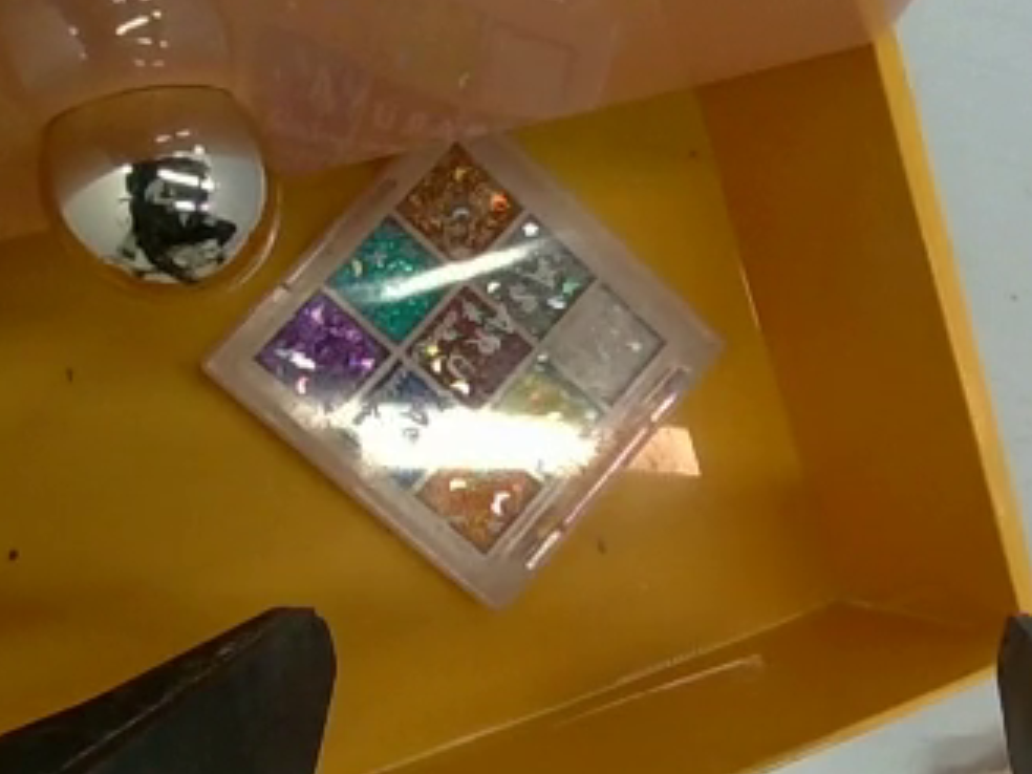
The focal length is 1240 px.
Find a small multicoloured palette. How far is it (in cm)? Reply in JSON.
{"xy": [470, 357], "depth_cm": 23.7}
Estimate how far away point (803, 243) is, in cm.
23.1
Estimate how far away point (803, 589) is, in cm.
26.7
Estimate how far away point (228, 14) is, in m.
0.104
